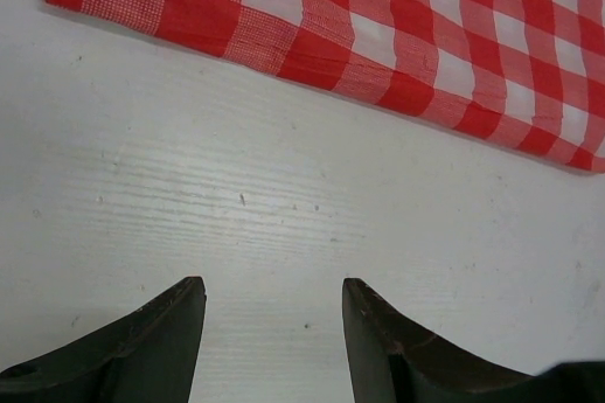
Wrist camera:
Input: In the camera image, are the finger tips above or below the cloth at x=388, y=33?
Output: Below.
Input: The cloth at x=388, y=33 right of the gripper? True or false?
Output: True.
